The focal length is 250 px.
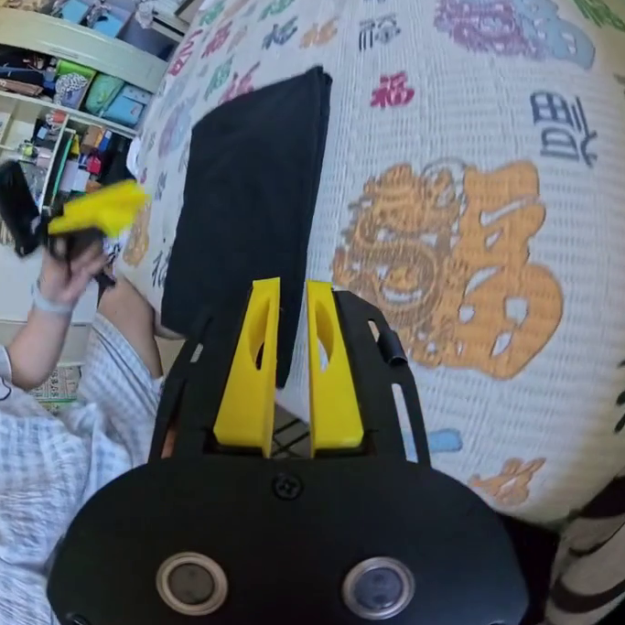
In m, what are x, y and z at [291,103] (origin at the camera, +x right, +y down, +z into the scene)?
(-0.020, -0.238, 0.234)

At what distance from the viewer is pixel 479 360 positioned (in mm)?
163

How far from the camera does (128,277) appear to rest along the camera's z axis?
552 mm

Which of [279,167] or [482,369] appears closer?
[482,369]

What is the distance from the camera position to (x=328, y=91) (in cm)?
22.2

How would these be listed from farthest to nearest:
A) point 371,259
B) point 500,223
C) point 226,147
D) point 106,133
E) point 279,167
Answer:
point 106,133, point 226,147, point 279,167, point 371,259, point 500,223

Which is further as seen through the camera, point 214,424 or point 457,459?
point 457,459

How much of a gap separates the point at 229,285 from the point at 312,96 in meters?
0.239

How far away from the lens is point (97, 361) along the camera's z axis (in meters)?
0.413

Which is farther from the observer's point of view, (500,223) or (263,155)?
(263,155)

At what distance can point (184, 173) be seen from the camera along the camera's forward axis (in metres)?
0.401

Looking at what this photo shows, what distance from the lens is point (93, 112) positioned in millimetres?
1249

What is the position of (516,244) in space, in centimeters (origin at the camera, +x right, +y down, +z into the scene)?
(14.8, -4.4, 14.7)

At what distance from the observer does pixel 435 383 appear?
0.180 meters

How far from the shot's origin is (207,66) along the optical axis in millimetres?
397

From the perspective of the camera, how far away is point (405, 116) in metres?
0.183

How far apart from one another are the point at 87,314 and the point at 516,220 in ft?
11.020

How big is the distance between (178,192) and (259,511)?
51.5cm

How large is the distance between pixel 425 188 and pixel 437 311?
0.099 m

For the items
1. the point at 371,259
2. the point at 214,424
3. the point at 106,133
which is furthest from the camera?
the point at 106,133

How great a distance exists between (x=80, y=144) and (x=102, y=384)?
2.538m

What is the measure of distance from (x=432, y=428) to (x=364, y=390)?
0.145 m

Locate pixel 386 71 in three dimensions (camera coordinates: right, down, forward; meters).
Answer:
(0.083, -0.242, 0.185)
